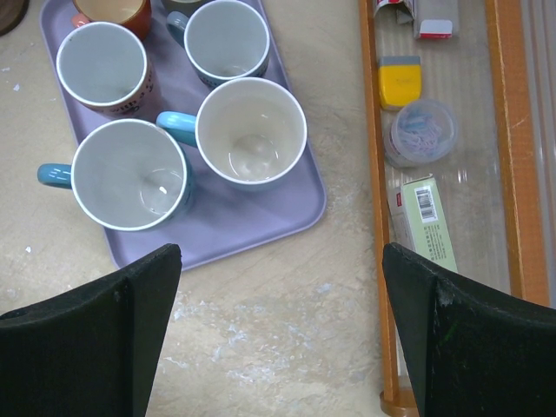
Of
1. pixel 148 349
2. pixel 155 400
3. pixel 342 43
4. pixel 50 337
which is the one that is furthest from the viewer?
pixel 342 43

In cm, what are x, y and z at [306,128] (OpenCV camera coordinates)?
(1.7, -6.4, 25.5)

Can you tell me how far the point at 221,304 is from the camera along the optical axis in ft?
1.132

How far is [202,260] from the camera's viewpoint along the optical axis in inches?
13.53

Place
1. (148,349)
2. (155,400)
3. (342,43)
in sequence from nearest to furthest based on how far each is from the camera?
(148,349) → (155,400) → (342,43)

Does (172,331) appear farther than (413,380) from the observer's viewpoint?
Yes

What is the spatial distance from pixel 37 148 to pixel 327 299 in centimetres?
33.2

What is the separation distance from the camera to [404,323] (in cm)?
12.3

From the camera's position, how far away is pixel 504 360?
0.068m

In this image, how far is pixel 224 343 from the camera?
343 millimetres

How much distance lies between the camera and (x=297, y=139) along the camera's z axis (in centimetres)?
27.5

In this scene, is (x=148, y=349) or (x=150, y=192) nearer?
(x=148, y=349)

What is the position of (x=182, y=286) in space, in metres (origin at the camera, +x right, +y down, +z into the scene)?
(-0.103, 0.074, 0.343)

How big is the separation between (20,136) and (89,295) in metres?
0.347

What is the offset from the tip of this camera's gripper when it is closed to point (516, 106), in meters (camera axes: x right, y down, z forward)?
(0.148, -0.083, 0.063)

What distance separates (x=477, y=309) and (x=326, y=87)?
0.333 m

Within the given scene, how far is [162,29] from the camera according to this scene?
356 millimetres

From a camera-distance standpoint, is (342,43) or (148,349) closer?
(148,349)

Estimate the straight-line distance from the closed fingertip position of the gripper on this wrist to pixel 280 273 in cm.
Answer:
20.7

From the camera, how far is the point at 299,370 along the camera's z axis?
0.347 metres

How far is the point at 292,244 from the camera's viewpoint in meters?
0.355

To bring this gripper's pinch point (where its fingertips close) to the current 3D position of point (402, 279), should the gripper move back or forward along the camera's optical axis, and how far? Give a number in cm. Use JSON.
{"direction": "back", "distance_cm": 2.5}

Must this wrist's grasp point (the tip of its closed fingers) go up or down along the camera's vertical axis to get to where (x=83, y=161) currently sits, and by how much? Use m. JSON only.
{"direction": "up", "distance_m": 0.053}

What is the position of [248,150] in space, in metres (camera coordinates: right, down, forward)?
(-0.036, -0.064, 0.352)

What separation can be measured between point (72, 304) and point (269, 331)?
28.6 centimetres

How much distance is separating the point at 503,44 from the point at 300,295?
0.267 meters

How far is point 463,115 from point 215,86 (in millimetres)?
274
